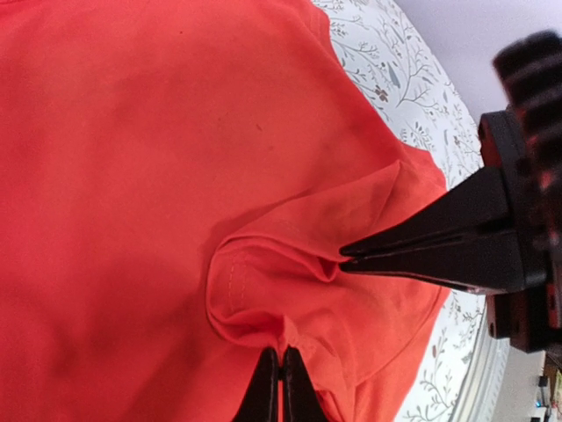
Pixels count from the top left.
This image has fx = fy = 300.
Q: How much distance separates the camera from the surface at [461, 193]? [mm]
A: 100 mm.
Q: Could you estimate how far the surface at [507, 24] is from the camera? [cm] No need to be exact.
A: 32 cm.
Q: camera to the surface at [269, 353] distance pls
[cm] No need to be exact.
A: 9 cm.
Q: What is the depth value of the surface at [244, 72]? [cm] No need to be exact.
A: 16 cm.
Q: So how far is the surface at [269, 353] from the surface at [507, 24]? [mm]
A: 556 mm.
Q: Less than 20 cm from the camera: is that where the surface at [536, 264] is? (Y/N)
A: Y.
